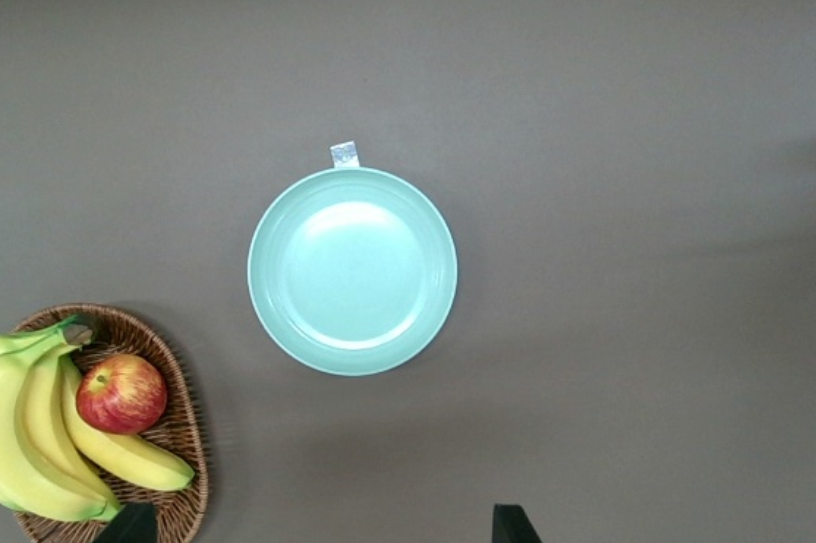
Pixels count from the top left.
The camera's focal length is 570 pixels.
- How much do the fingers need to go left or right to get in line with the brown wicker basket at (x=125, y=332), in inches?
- For the brown wicker basket at (x=125, y=332): 8.7in to the left.
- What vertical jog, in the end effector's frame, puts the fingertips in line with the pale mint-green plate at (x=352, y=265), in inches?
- The TCP, moving up or down in the gripper's own frame to center on the pale mint-green plate at (x=352, y=265), needs to go 2.5in up.
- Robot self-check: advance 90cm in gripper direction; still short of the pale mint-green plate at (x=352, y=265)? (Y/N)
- N
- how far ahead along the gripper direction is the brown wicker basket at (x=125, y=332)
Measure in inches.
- 15.2in.
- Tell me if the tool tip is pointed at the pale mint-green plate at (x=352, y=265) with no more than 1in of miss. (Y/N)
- N
